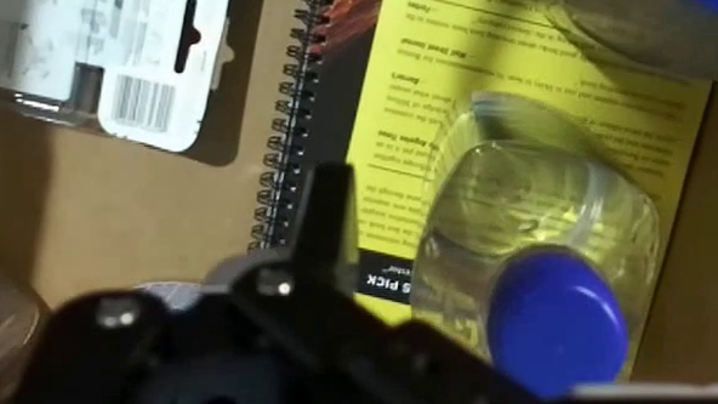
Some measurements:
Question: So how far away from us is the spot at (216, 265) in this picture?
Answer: Looks like 0.420m.

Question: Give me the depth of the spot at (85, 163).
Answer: It's roughly 0.415m from the lens.

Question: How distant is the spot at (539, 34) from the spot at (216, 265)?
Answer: Just about 0.182m.

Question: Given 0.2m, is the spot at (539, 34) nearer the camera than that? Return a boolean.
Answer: False

